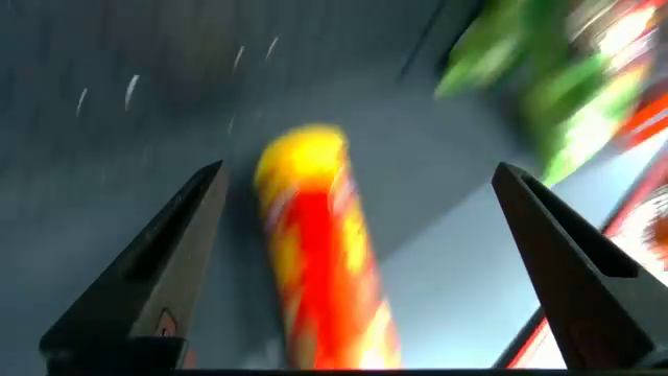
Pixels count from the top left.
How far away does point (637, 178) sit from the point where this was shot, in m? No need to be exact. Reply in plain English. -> The distance from the camera to point (637, 178) is 0.44 meters.
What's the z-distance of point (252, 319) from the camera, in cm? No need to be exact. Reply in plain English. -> Point (252, 319) lies at roughly 24 centimeters from the camera.
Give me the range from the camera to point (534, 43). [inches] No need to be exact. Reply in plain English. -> From where the picture was taken, point (534, 43) is about 14 inches away.
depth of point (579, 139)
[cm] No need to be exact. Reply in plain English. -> From the viewpoint of this photo, point (579, 139) is 38 centimeters away.
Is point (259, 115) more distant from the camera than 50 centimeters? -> No
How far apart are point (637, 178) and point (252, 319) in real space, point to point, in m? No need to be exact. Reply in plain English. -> The 3D distance between point (637, 178) and point (252, 319) comes to 0.50 meters.
